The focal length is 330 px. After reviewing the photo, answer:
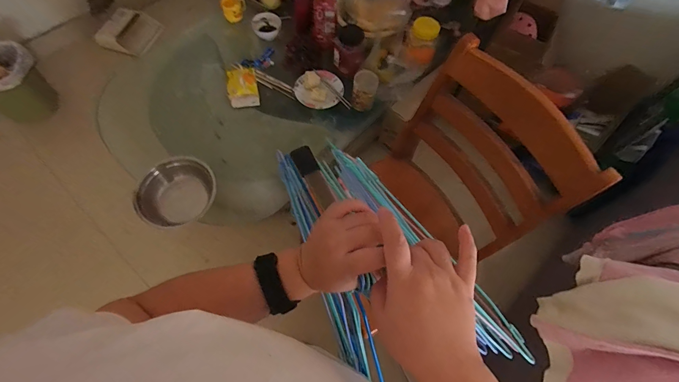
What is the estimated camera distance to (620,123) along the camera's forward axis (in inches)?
52.02

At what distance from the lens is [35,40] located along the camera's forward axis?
1590 mm

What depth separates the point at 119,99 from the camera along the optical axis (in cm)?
123.4

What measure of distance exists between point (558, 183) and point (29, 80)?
2078 mm

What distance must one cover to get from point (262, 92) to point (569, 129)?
3.102ft

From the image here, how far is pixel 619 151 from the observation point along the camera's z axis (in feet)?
4.079

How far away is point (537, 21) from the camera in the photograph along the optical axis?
1.317 metres

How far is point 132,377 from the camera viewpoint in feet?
0.645

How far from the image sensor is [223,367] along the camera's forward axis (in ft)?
0.735

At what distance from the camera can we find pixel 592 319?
22.52 inches

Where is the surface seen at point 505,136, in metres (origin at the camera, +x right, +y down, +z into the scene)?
(0.371, -0.122, 0.741)

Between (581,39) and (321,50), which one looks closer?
(321,50)

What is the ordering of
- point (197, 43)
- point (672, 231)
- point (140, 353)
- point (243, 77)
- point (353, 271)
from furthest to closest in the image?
point (197, 43), point (243, 77), point (672, 231), point (353, 271), point (140, 353)

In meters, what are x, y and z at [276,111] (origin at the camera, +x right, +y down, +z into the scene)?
(-0.231, -0.290, 1.209)

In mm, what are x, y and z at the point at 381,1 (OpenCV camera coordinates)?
(149, -680, 1187)

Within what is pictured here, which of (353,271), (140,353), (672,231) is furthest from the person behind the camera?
(672,231)

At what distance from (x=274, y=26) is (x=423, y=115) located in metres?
0.759

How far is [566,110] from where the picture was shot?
4.272 ft

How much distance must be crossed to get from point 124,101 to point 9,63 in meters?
0.711

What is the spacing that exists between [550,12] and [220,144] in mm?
1336

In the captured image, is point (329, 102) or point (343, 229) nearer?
point (343, 229)

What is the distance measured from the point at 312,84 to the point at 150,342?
1.100 m

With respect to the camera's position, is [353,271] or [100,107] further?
[100,107]
